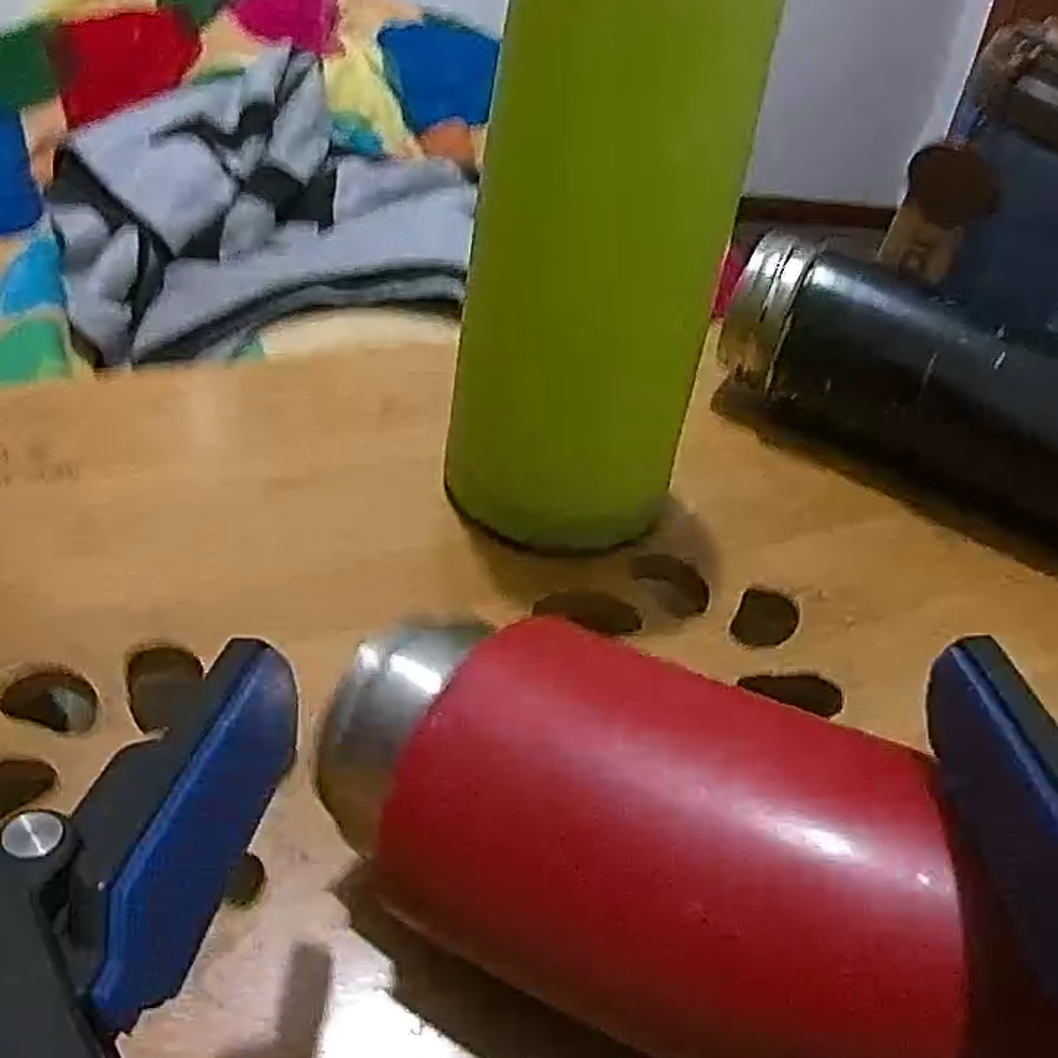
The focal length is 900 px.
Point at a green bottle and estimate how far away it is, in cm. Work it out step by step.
Position in the image: (617, 195)
Opposite edges: (486, 163), (736, 213)
Span in the image = √((736 - 486)² + (213 - 163)²) = 255 px
Real span ≈ 6.0 cm
Distance = focal length × real span / span in the image = 900 × 6.0 / 255 = 21.2 cm
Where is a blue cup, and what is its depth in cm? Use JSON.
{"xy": [1057, 195], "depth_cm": 28.5}
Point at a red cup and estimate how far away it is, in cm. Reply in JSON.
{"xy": [690, 855], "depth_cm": 10.5}
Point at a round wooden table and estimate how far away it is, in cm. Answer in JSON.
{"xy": [353, 474], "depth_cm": 25.7}
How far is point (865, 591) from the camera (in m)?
0.26
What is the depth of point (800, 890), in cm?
10.0
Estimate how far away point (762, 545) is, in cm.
26.4
